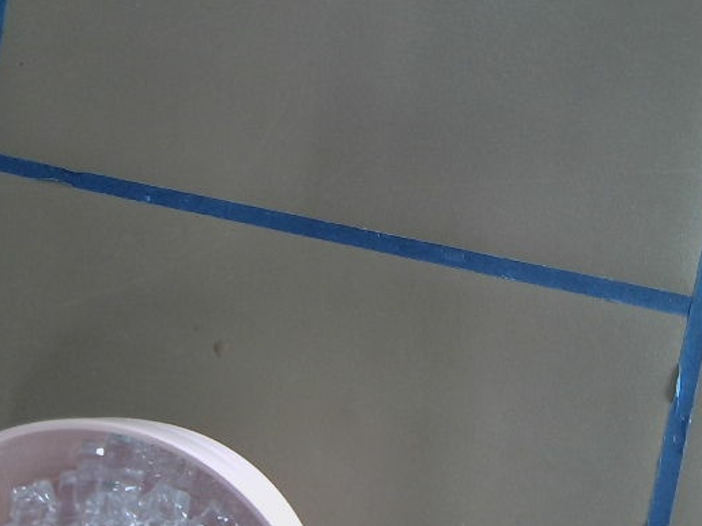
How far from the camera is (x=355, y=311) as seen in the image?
328 millimetres

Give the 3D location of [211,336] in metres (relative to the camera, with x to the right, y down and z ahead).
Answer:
(-0.074, 0.039, 0.339)

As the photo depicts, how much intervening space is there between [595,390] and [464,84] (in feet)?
0.550

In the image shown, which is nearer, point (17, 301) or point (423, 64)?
point (423, 64)

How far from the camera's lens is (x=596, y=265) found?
31.1 cm

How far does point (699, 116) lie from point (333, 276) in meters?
0.200

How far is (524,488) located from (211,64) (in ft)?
0.902

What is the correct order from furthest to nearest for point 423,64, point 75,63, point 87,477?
point 75,63
point 423,64
point 87,477

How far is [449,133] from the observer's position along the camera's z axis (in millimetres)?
322

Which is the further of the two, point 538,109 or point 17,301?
point 17,301

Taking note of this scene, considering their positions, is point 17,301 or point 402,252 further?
point 17,301

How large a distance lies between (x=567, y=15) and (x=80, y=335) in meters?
0.309

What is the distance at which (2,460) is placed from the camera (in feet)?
0.910

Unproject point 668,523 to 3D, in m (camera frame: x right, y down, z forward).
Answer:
(0.154, 0.126, 0.305)

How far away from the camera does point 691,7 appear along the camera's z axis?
306 mm

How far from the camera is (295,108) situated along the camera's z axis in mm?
334

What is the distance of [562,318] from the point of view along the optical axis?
31.3cm

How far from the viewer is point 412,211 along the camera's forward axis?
32.5cm

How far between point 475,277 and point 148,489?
0.186 m

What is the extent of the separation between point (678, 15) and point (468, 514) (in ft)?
0.891

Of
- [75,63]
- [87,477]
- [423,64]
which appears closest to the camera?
[87,477]

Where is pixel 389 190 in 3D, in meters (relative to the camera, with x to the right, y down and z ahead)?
(0.020, -0.038, 0.327)

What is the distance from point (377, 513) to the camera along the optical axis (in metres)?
0.325
